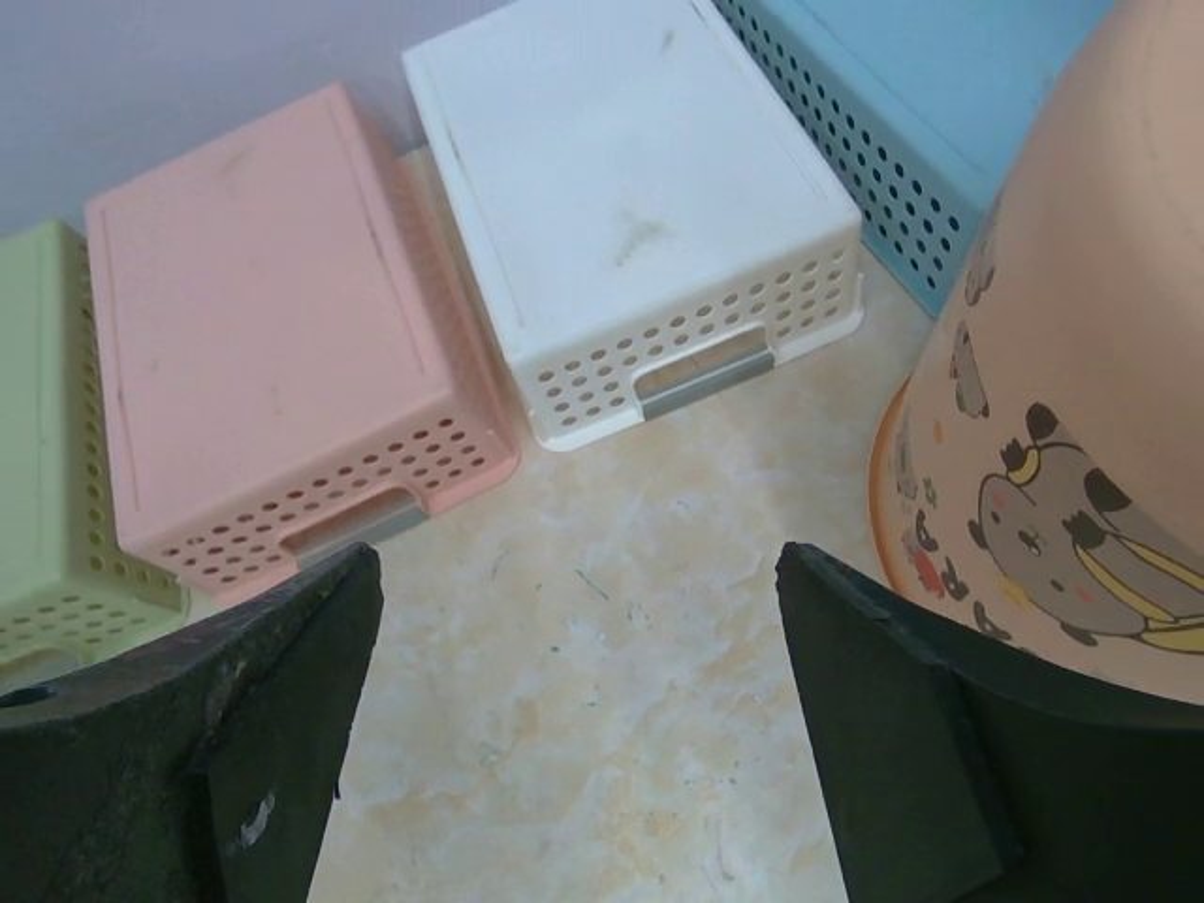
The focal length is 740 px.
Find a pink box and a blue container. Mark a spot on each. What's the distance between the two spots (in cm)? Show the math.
Pink box: at (303, 396), depth ≈ 38.2 cm
Blue container: at (917, 95), depth ≈ 38.0 cm
Offset across the image ≈ 35.6 cm
Depth offset = 38.2 - 38.0 = 0.2 cm
Total distance = √(offset across the image² + depth offset²) = √(35.6² + 0.2²) = 35.6 cm
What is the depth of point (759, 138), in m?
0.39
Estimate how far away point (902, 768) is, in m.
0.09
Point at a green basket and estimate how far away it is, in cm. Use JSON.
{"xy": [81, 602], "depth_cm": 38.9}
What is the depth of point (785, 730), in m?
0.35
